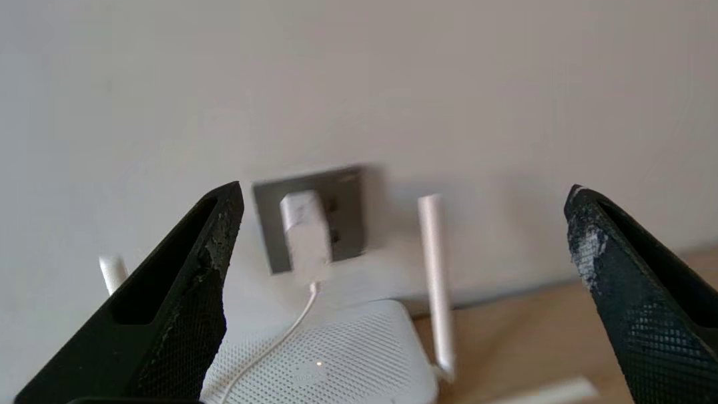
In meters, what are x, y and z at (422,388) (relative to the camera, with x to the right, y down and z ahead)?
(0.055, 0.164, 0.374)

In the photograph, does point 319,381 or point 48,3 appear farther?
point 319,381

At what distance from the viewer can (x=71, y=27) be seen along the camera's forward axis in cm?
26.6

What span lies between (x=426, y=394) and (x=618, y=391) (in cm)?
18.6

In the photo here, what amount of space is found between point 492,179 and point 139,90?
0.292 m

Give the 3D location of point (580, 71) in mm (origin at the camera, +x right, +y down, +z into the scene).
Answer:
(187, -110, 362)

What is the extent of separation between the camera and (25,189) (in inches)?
11.94

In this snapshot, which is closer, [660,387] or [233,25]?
[660,387]

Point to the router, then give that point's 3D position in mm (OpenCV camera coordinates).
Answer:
(328,369), at (-29, 158, 404)

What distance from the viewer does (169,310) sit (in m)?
0.072

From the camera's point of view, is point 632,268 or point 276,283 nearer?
point 632,268

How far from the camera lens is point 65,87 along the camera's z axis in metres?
0.280

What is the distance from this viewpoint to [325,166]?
13.66 inches

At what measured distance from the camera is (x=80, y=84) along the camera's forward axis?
28.1 cm

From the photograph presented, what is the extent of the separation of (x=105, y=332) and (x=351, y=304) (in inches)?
14.83

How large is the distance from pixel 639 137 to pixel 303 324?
0.376 metres

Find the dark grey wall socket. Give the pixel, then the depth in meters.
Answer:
(344, 203), 0.363 meters

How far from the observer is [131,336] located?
0.067 m

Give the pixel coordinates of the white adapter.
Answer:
(304, 232)

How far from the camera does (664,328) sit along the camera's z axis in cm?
7.3
